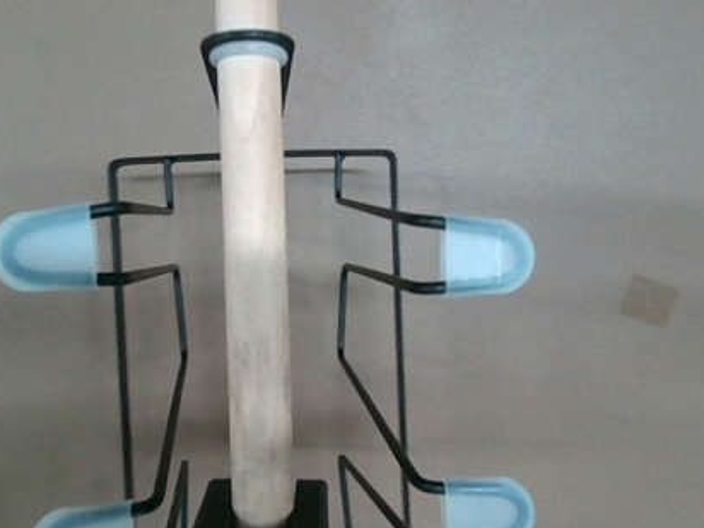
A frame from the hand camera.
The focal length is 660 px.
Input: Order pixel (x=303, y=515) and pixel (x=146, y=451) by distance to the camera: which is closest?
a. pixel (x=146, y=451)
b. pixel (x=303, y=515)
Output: b.
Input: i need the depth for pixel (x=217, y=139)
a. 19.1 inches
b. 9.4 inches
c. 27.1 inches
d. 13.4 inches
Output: d.
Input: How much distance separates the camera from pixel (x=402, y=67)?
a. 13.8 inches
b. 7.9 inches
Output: a.
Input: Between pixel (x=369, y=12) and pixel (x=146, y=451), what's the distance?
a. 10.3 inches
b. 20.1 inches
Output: a.
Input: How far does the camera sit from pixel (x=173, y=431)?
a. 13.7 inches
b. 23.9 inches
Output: a.
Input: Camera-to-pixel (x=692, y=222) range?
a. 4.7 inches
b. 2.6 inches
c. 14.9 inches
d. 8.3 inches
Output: c.
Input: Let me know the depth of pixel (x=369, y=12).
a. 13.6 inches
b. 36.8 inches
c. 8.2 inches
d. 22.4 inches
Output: a.
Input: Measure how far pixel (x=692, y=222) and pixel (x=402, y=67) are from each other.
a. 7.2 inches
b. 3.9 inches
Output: a.
